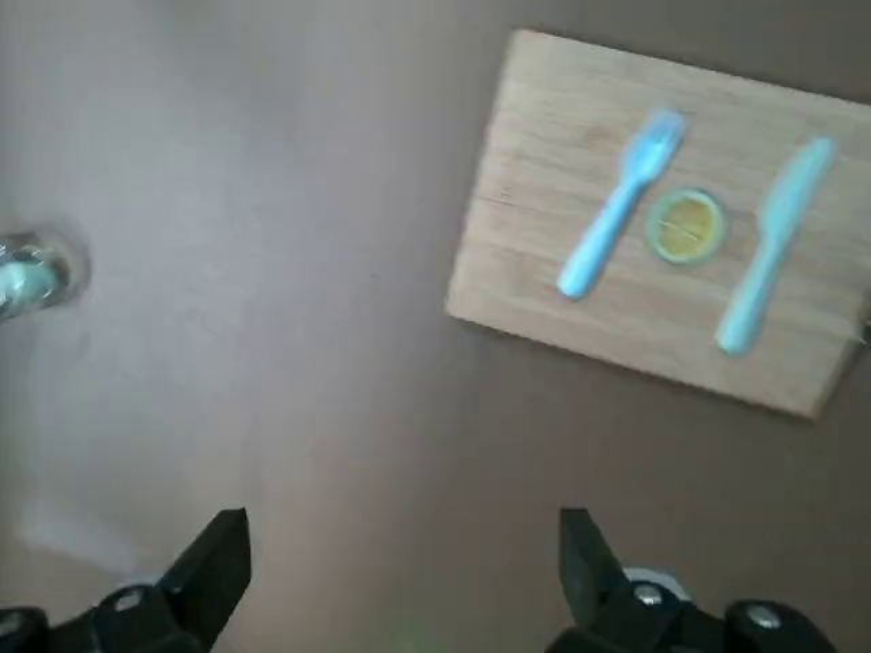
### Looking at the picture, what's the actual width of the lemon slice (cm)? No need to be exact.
around 6 cm

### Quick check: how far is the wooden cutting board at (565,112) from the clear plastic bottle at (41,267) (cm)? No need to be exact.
around 53 cm

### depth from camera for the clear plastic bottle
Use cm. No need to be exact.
around 54 cm

